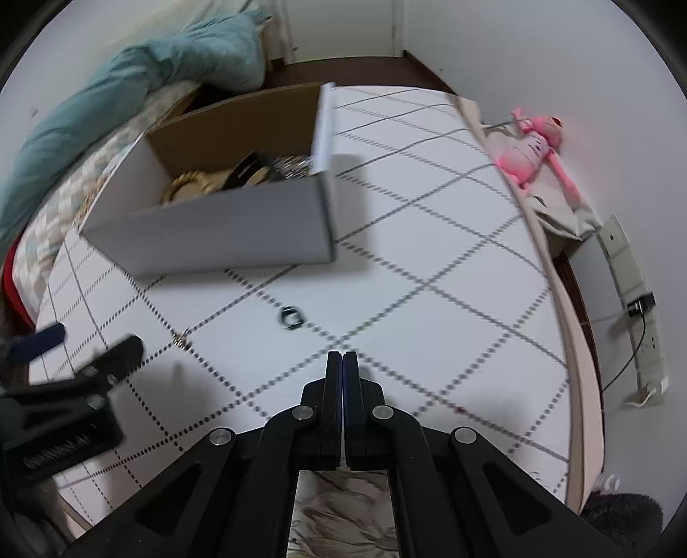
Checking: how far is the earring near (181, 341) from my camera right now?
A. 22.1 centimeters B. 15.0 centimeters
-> B
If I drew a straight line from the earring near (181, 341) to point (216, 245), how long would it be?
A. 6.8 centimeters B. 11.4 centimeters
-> A
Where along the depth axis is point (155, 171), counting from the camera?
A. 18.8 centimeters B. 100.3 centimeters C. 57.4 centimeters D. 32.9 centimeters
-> A
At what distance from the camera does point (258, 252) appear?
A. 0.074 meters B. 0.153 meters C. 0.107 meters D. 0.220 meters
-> B
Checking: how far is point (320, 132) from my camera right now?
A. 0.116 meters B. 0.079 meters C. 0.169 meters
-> A
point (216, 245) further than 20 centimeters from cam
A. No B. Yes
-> A
